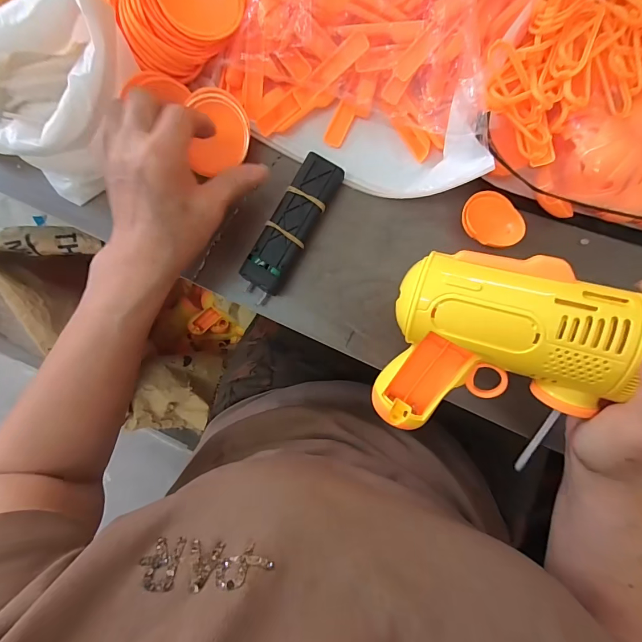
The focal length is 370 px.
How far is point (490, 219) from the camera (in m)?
0.268
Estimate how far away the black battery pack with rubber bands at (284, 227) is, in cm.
29.1
